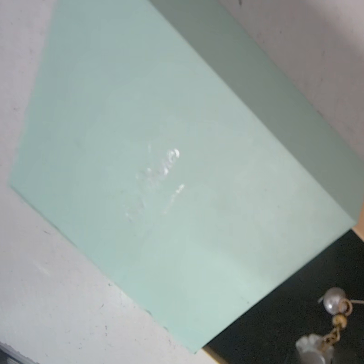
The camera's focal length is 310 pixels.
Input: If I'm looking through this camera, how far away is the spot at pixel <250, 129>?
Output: Close to 7.5 cm.
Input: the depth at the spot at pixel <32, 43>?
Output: Close to 15.3 cm.
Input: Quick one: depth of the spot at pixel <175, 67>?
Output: About 8.1 cm.
